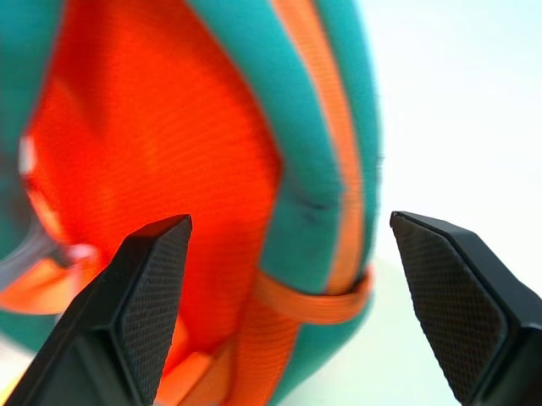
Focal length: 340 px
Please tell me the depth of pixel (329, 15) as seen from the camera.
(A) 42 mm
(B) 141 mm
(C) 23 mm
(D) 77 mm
(D)
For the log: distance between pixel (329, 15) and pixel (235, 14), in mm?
22 mm
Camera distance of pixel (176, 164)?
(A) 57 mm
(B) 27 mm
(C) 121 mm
(C)
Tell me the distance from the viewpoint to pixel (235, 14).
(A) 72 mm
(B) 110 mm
(A)
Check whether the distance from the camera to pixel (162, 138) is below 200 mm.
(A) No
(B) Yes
(B)
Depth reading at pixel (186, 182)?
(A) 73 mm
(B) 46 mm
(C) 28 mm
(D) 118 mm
(D)
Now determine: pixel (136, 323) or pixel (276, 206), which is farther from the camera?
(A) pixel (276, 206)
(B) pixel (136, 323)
(A)
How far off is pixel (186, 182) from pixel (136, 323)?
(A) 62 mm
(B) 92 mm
(A)
